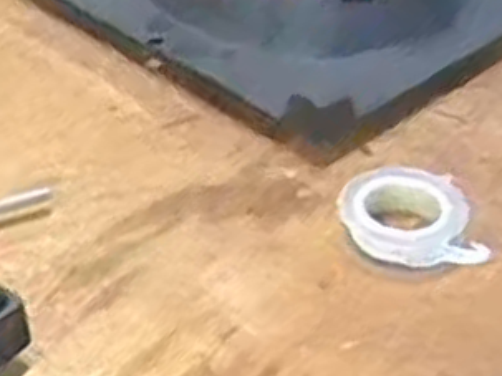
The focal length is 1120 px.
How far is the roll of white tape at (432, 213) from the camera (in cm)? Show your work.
Edges: (338, 217), (471, 217)
Real span ≈ 6.5 cm
Span in the image = 471 - 338 = 133 px
Distance from the camera = focal length * real span / span in the image = 1120 * 6.5 / 133 = 54.7 cm
